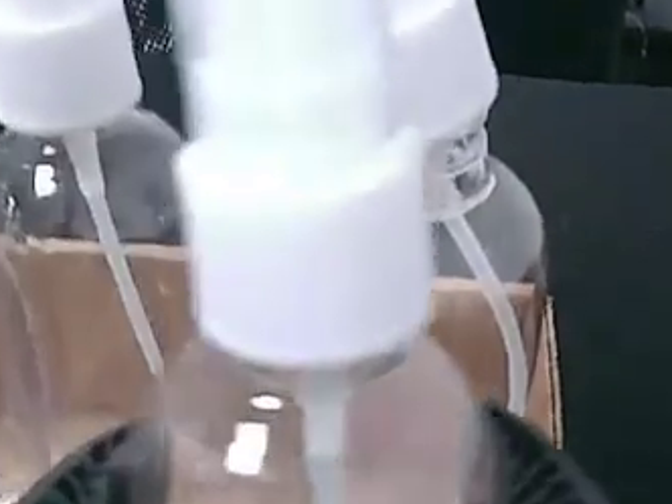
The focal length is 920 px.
I'm trying to tell which is farther from the camera, the spot at pixel column 553, row 217 or the spot at pixel column 144, row 148.
[1] the spot at pixel column 144, row 148 [2] the spot at pixel column 553, row 217
=> [2] the spot at pixel column 553, row 217
Looking at this photo, what's the depth of the spot at pixel column 585, row 266?
[1] 59.5 cm [2] 286.6 cm [3] 27.1 cm [4] 130.6 cm
=> [3] 27.1 cm
In the actual world, the spot at pixel column 144, row 148 is how far from the spot at pixel column 553, row 217?
[1] 17.3 cm [2] 8.4 cm
=> [1] 17.3 cm
The spot at pixel column 618, row 286 is how far from the camera?
[1] 26.3 cm [2] 16.4 cm
=> [1] 26.3 cm
Measure how much further back the spot at pixel column 571, row 334 is relative to the spot at pixel column 15, row 219.
[1] 9.7 cm [2] 2.1 cm [3] 4.5 cm [4] 21.0 cm
=> [1] 9.7 cm
Give the depth of the spot at pixel column 658, row 286 relative to the camera.
[1] 9.0 cm [2] 18.4 cm [3] 12.8 cm [4] 26.2 cm
=> [4] 26.2 cm
If you measured straight from the spot at pixel column 15, row 219 to the spot at pixel column 571, row 334 with a ruler, what would you get?
[1] 15.5 cm [2] 33.1 cm [3] 7.2 cm
=> [1] 15.5 cm
